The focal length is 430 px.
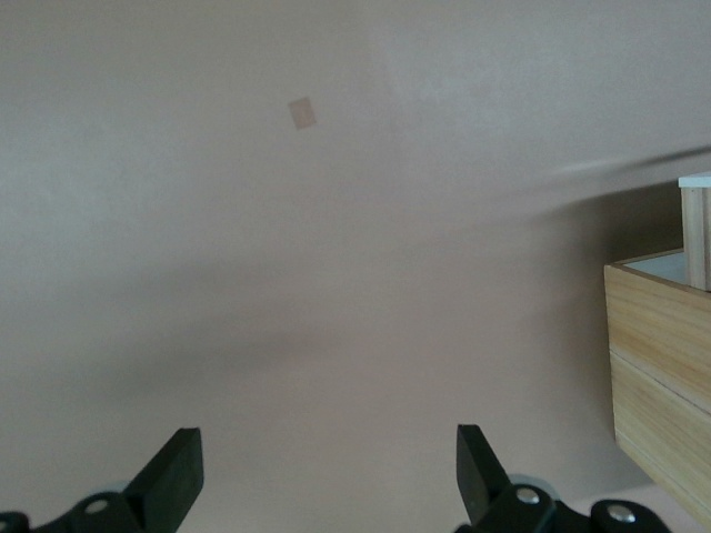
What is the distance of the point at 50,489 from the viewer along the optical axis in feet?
1.83

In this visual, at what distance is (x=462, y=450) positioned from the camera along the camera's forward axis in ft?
0.46

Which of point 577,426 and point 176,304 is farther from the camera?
point 577,426

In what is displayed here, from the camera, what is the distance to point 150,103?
45.7 centimetres

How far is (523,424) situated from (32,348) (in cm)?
62.5

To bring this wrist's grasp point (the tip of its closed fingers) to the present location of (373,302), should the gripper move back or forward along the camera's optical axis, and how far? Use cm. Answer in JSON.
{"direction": "forward", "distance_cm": 35.7}

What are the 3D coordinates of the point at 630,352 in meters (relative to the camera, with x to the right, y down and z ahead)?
(0.323, 0.097, 0.508)

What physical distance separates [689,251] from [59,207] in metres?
0.65

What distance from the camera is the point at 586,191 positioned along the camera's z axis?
50.2 cm

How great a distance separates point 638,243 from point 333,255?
37.0 cm

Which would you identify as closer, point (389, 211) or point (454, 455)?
point (389, 211)

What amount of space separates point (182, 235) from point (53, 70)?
0.21 m

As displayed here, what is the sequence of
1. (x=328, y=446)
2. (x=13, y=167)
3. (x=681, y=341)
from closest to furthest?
(x=681, y=341) < (x=13, y=167) < (x=328, y=446)

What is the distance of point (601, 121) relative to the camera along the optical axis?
1.587 ft

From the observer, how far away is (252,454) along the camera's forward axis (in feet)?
1.84

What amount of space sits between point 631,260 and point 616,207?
2.72 inches

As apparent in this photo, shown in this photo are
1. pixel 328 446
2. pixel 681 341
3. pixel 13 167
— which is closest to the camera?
pixel 681 341

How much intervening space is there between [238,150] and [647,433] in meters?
0.58

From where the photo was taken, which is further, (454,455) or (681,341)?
(454,455)

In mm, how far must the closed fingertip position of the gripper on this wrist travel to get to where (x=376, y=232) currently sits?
355

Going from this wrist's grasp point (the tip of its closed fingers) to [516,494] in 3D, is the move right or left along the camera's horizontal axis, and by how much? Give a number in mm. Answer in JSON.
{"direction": "right", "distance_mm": 49}

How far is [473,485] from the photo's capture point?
4.95 inches

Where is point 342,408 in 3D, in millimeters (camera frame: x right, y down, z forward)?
(-21, 176, 553)

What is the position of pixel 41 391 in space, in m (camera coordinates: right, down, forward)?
(-0.391, 0.148, 0.526)

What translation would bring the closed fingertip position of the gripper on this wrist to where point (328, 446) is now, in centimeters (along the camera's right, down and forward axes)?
(-3.0, 16.9, 40.1)

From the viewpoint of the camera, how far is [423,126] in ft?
1.56

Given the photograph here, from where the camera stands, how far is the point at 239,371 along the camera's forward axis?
1.750ft
